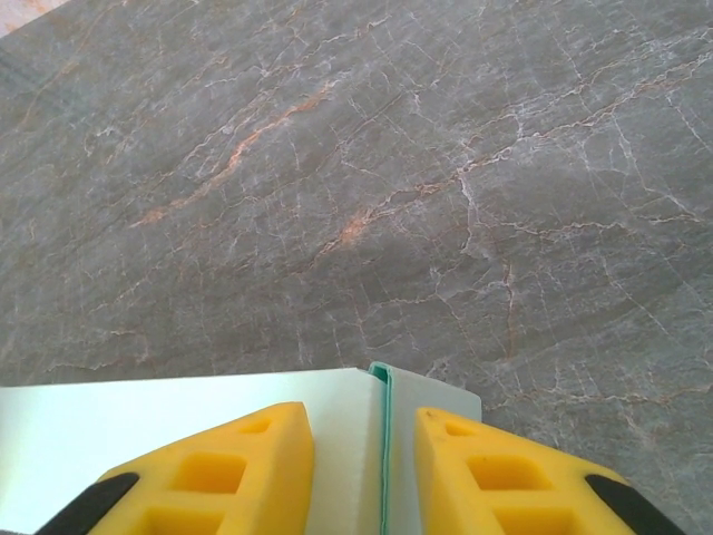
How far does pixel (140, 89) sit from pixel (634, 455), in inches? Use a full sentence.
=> A string stretched from pixel (634, 455) to pixel (140, 89) would measure 16.6 in.
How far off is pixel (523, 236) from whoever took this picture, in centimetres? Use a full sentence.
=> From where the picture was taken, pixel (523, 236) is about 19.4 cm away.
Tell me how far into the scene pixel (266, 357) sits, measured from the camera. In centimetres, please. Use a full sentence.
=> Seen from the camera, pixel (266, 357) lies at a depth of 23.3 cm.
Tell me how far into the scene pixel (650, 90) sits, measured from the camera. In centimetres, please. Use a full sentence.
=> Seen from the camera, pixel (650, 90) lies at a depth of 19.0 cm.
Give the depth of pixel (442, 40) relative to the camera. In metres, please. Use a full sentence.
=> Looking through the camera, pixel (442, 40) is about 0.248 m away.
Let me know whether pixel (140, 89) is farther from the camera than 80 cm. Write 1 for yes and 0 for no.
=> 0
